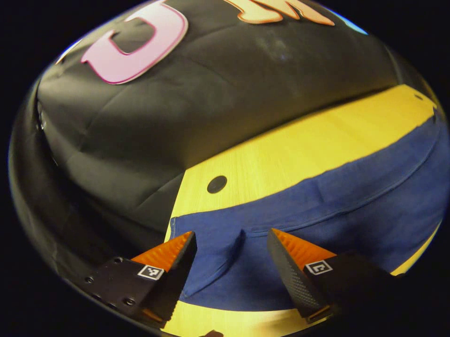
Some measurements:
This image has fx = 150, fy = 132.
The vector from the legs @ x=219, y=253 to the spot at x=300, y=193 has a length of 157 millimetres.
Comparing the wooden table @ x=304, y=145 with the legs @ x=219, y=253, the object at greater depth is the wooden table.
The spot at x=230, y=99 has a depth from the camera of 284 millimetres.
